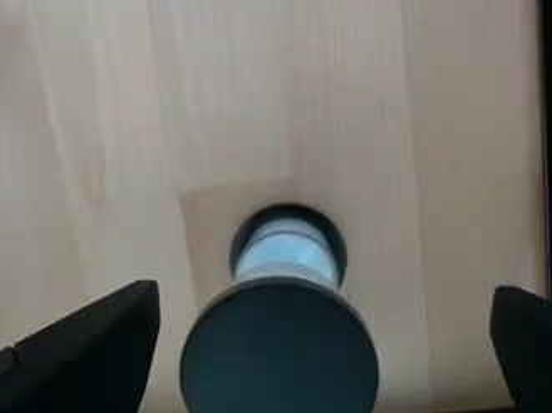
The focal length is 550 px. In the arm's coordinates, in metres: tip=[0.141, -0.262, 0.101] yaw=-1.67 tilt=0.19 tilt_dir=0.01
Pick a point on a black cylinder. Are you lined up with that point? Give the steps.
Black cylinder: at (281, 365)
Spot straight below the gripper: (319, 294)
Offset right in the picture ≈ -0.008 m
Offset up in the picture ≈ -0.016 m
Picture right, in the arm's axes = (cos(yaw), sin(yaw)) = (cos(-1.67), sin(-1.67)) = (-0.099, -0.995)
Picture up, in the arm's axes = (-sin(yaw), cos(yaw)) = (0.995, -0.099)
Move = offset right × picture right + offset up × picture up = -0.008 × (-0.099, -0.995) + (-0.016) × (0.995, -0.099) = (-0.015, 0.010) m
Target = tip + move = (0.141, -0.262) + (-0.015, 0.010) = (0.126, -0.252) m
Length of the move = √((-0.015)² + 0.010²) = 0.018 m
Lined up (within 0.02 m)? 0.018 < 0.02, so yes
